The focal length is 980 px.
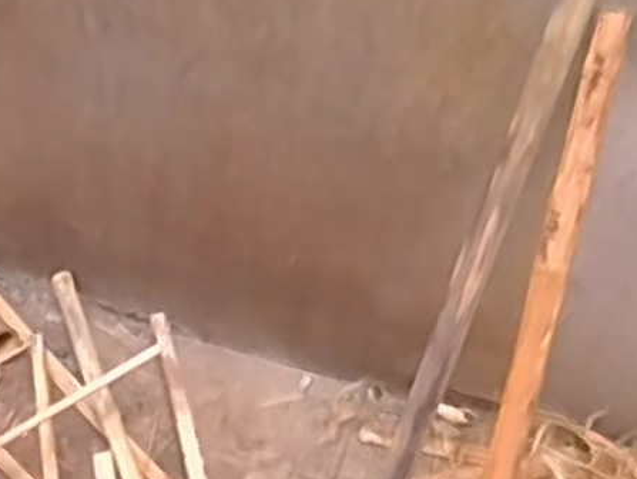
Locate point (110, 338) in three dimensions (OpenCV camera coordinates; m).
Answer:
(-0.268, 0.127, 1.229)

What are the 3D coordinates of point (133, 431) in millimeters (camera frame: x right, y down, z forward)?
(-223, 231, 1148)

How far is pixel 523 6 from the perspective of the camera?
2.769 feet

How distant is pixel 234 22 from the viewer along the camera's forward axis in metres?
0.93

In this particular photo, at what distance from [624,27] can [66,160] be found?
61.8cm

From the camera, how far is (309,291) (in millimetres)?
1148

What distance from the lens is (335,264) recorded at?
1.11 meters

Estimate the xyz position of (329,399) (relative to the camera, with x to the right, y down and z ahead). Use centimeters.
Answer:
(1.1, 19.8, 120.7)

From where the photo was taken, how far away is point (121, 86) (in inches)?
40.26

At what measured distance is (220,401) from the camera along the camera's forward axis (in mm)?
1199

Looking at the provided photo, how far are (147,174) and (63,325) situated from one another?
266 millimetres

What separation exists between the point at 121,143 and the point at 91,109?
51 millimetres

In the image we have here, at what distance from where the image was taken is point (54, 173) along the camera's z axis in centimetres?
114.3

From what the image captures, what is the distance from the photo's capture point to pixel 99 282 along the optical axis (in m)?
1.25

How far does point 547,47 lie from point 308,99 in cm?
26.5

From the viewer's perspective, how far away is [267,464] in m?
1.15
